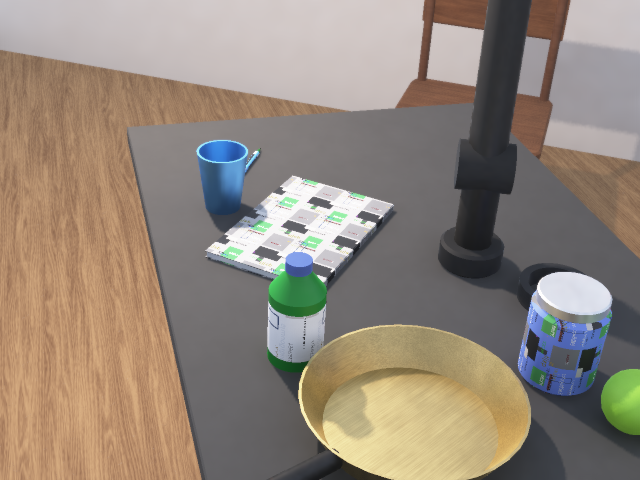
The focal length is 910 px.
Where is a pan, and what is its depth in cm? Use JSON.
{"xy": [410, 407], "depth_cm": 98.5}
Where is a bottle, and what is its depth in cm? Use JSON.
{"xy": [295, 314], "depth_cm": 98.6}
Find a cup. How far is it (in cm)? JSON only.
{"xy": [222, 175], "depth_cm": 127.0}
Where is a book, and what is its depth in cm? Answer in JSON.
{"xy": [301, 228], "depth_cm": 127.4}
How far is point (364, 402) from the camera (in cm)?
98.8
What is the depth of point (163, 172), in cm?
141.5
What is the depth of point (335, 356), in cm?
100.8
